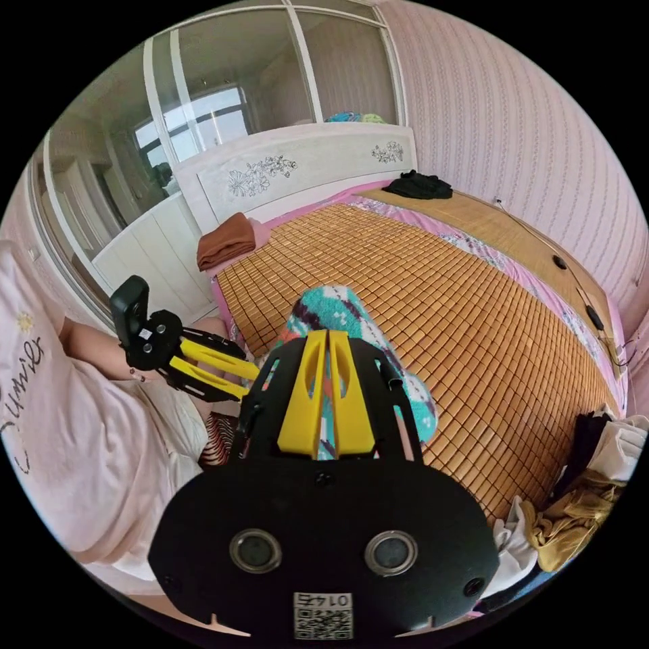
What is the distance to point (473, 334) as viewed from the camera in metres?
0.41

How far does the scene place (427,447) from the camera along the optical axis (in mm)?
288

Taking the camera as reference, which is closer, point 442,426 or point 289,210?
point 442,426

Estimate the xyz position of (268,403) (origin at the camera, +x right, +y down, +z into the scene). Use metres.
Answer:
(-0.023, 0.029, 0.072)

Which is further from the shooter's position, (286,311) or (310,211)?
(310,211)

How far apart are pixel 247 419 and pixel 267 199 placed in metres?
1.24

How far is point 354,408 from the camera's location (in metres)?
0.07

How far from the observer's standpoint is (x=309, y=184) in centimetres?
100.2

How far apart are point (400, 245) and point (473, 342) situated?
457 millimetres

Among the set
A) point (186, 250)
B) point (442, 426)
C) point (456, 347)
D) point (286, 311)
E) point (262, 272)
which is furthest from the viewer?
point (186, 250)

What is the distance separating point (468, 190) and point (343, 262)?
1.53m

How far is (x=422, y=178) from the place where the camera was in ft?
3.48

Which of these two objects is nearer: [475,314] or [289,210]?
[475,314]

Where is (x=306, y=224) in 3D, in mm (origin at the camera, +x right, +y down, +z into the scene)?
(-98, -556, 894)

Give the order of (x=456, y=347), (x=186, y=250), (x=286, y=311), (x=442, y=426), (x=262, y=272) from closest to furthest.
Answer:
(x=442, y=426) → (x=456, y=347) → (x=286, y=311) → (x=262, y=272) → (x=186, y=250)

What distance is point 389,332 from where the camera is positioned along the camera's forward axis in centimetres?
44.7

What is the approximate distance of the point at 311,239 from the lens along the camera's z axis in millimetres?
777

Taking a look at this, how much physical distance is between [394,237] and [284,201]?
29.05 inches

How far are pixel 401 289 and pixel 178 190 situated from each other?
1276 millimetres

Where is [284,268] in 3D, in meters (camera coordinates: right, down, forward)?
(-0.150, -0.231, 0.669)

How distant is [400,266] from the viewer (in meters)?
0.59

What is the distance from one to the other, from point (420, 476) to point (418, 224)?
99.7 centimetres

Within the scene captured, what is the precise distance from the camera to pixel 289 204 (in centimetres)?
102.3
